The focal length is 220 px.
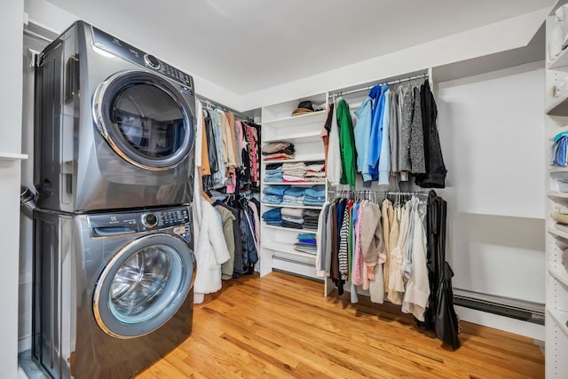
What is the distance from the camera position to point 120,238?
43.1 inches

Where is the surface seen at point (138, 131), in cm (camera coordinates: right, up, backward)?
(-81, 32, -122)

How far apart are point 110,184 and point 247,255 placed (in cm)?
161

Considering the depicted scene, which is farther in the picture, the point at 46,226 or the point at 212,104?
the point at 212,104

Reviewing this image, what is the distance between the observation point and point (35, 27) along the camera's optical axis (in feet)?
4.33

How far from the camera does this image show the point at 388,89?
1793mm

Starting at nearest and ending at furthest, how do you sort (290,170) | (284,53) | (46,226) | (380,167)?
(46,226) < (380,167) < (284,53) < (290,170)

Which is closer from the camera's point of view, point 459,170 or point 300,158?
point 459,170

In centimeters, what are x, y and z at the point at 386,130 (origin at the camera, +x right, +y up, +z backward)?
(80, 46, -172)

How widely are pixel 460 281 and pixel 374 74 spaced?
199cm

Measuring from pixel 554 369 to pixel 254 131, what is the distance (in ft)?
9.20

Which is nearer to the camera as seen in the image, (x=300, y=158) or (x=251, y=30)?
(x=251, y=30)

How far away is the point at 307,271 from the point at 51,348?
6.79 ft

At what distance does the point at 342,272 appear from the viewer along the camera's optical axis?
5.99 ft

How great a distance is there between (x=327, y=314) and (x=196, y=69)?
2.75 metres

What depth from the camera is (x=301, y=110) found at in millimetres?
2373

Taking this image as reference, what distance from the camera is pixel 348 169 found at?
189 cm

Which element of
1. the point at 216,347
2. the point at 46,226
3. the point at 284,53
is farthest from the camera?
the point at 284,53

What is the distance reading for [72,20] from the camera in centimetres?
162

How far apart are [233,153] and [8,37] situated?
1496 mm

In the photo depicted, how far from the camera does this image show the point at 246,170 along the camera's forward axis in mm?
2471

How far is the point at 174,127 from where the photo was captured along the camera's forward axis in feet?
4.56

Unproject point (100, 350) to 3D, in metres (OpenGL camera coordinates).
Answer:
(-0.87, -0.76, -1.05)
